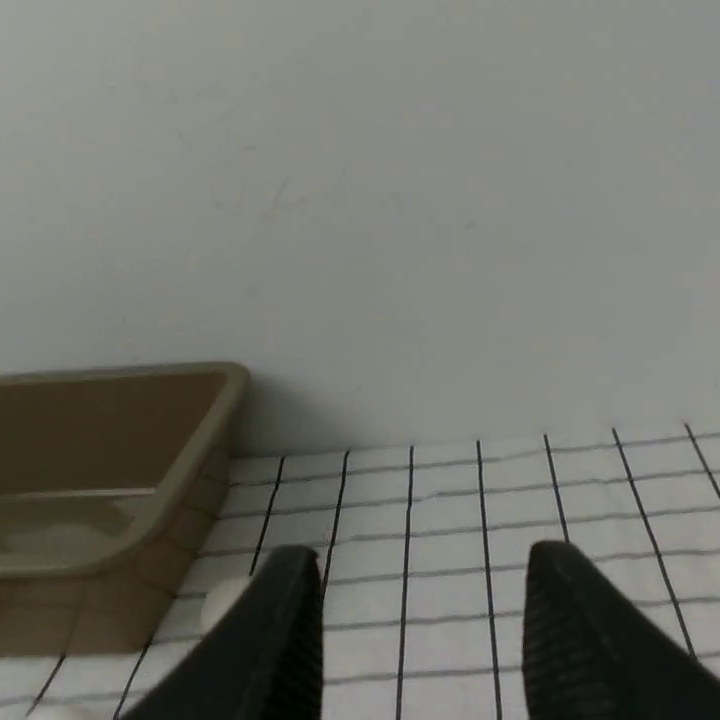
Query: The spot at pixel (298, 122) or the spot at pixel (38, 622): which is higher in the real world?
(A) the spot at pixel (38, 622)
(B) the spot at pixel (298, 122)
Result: (B)
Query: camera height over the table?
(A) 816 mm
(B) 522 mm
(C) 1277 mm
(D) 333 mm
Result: (D)
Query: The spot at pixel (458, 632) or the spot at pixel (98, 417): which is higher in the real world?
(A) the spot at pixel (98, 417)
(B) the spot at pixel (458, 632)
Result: (A)
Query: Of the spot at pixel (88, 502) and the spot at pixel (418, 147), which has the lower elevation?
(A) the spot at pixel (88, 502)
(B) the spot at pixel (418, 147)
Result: (A)
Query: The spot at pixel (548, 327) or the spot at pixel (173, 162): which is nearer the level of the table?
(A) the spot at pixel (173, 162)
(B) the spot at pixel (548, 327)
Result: (B)
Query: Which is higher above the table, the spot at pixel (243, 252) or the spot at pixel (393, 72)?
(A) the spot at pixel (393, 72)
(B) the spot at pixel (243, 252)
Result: (A)
